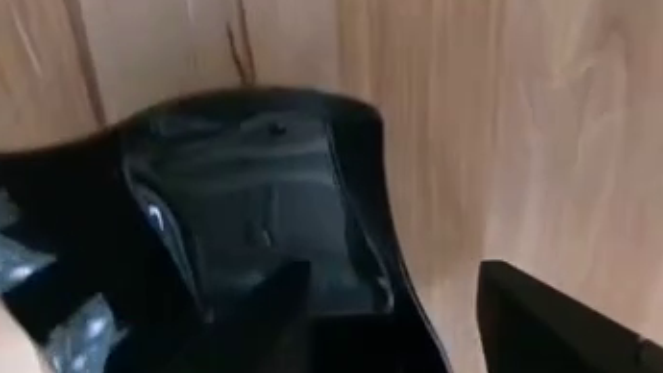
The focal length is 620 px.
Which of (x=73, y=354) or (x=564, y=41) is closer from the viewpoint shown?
(x=564, y=41)

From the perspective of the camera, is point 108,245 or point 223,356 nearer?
point 223,356

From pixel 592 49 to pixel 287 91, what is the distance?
58 millimetres

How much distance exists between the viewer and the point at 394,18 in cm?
11.8

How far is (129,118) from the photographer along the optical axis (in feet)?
0.430

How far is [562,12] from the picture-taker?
0.365 ft

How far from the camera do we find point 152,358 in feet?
0.441

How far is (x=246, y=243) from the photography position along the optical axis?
0.405ft

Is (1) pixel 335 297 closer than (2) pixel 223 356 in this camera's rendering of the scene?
No

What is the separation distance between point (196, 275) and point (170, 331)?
1.5 centimetres

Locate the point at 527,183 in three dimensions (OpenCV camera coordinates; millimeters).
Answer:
(41, -1, 128)

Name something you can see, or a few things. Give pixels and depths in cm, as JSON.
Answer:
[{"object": "small black dish", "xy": [237, 247], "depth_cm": 12.4}]

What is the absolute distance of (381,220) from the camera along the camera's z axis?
0.408 ft

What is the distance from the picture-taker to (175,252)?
0.127m

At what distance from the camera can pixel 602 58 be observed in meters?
0.113

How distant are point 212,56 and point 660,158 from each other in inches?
3.63

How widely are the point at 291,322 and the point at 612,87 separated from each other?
7.6 cm

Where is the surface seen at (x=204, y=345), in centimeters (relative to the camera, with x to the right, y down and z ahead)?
(-1.5, 1.9, 7.3)
